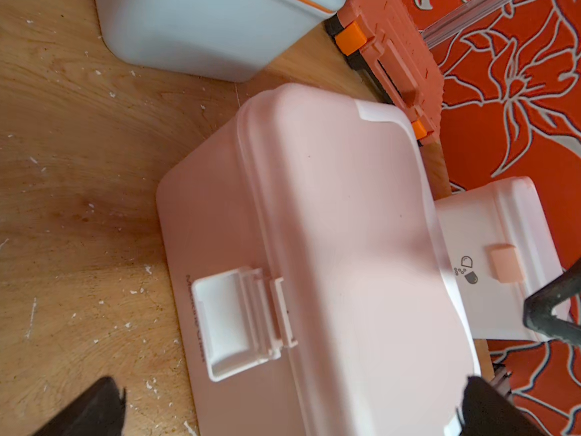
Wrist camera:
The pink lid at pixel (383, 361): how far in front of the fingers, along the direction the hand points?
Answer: Approx. 0.053 m.
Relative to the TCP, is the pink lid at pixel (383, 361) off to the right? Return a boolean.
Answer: true
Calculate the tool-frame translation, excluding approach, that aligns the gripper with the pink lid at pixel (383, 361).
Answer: 0.044 m to the right, 0.053 m down.
